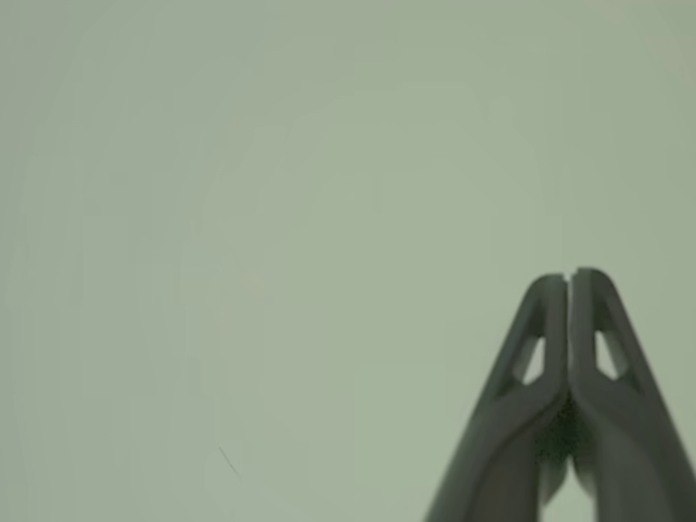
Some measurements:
Compute the depth of the spot at (10, 296) in camera coordinates. Answer: 66.9 cm from the camera.
How do the spot at (12, 151) and the spot at (228, 414) compare, which is closer to the camera? Answer: The spot at (12, 151) is nearer the lens.
does the camera sit more than 100 cm from the spot at (109, 371) Answer: no
Report the depth value at the spot at (528, 160). Answer: Roughly 56.1 cm.
what is distance of the spot at (27, 270) to the camera Answer: It's 65.0 cm away.
Depth of the spot at (626, 268) from the viewer? Answer: That's 61.7 cm.
